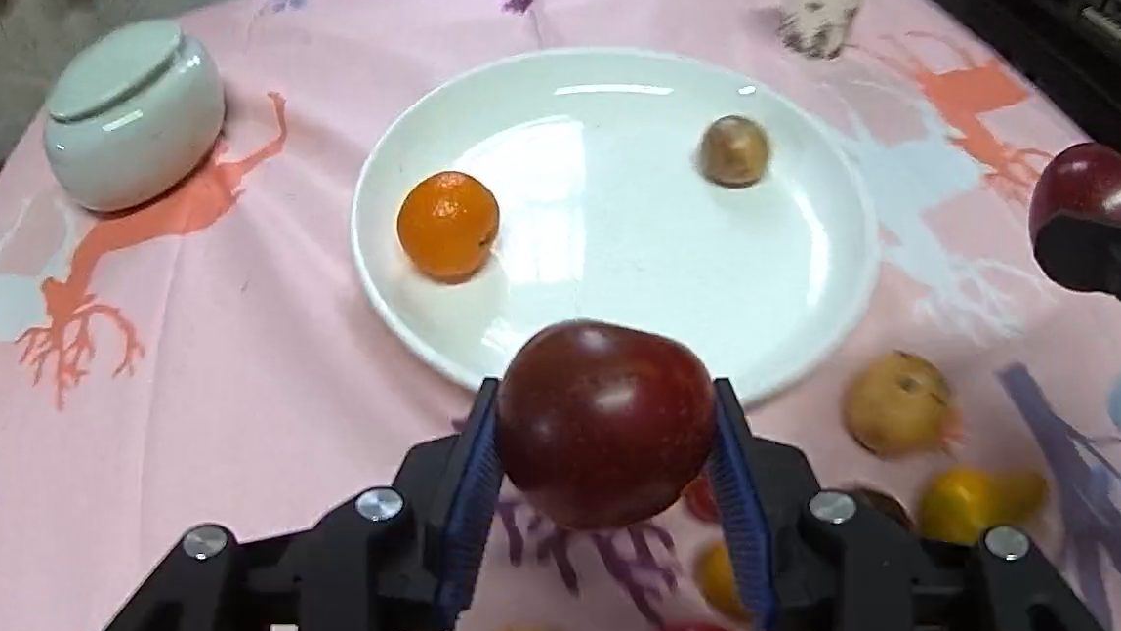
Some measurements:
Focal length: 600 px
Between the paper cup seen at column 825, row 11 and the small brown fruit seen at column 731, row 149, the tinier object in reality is the small brown fruit.
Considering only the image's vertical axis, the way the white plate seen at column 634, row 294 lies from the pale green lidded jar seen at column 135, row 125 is down.
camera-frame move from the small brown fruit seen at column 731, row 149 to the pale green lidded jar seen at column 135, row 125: 0.343 metres left, 0.019 metres up and 0.043 metres back
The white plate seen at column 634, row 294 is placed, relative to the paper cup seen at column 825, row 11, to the left in this shot.
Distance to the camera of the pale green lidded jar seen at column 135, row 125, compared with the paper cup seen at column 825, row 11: closer.
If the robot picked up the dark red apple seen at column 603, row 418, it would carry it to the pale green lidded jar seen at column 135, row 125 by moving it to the left in the frame.
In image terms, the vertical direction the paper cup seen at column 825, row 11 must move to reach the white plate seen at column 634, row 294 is down.
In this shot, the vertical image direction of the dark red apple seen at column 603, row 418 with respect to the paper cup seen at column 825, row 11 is down.
